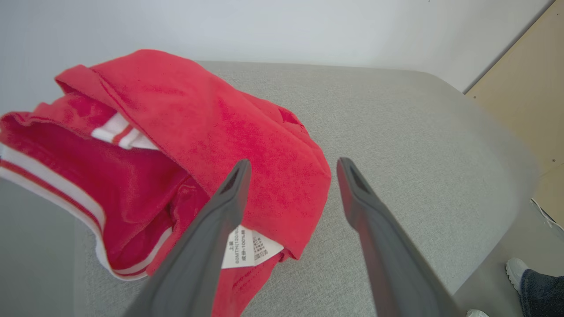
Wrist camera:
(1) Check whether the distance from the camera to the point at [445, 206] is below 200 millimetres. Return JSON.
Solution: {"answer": false}
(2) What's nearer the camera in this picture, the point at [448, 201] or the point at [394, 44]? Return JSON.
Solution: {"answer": "point at [448, 201]"}
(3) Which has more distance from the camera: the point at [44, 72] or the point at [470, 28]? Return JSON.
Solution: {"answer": "point at [470, 28]"}
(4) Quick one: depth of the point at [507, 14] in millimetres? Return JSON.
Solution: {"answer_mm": 645}
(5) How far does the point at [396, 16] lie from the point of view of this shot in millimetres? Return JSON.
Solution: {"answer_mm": 546}
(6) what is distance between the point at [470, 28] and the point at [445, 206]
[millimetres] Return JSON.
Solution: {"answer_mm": 697}
